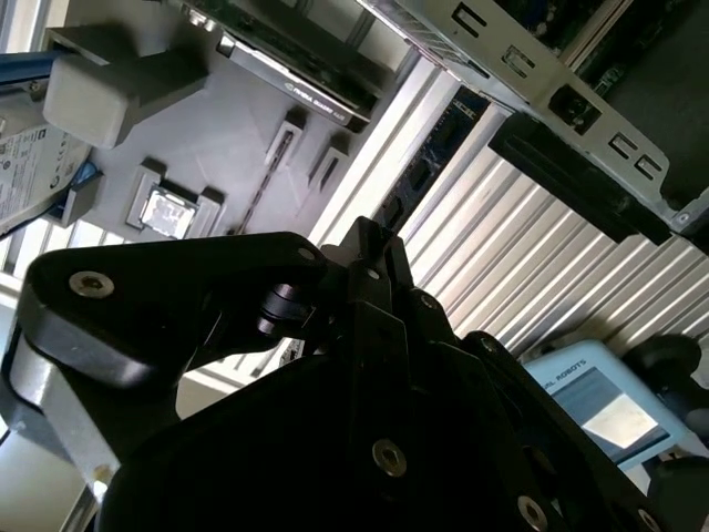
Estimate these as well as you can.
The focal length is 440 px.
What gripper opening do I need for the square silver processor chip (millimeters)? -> ~36 millimetres
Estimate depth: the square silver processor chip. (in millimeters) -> ~334 millimetres
